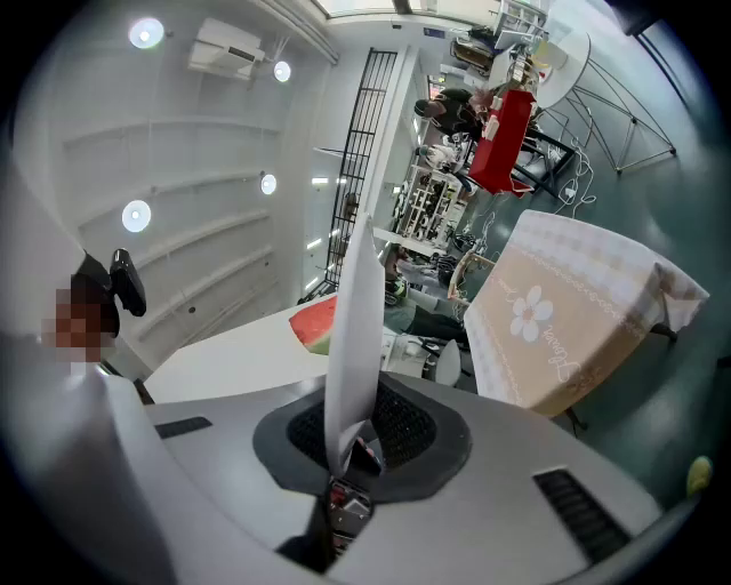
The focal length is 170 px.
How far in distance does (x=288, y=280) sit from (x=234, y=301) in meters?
2.28

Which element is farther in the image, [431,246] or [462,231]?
[431,246]

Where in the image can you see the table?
(571, 310)

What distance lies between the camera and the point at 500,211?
2018 mm

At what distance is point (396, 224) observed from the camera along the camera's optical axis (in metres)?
4.88

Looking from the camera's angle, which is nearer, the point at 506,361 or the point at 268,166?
the point at 506,361

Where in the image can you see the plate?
(356, 310)

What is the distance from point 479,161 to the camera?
114.4 cm

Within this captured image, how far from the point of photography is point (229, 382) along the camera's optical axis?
70.16 inches

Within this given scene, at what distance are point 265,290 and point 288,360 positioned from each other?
5.01 meters

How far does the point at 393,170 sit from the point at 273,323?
198.11 inches

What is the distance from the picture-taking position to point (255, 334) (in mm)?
2529

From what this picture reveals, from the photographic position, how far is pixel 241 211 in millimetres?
4374

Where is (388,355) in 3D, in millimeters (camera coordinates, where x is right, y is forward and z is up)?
(343, 2645, -1098)

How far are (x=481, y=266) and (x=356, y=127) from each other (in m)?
4.76

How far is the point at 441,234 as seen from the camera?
187.45 inches

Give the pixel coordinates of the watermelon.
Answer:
(316, 326)

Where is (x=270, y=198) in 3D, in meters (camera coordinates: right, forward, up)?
(-3.257, 4.964, 2.987)

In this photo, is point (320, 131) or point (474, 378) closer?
point (474, 378)

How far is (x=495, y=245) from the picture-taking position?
1965 mm
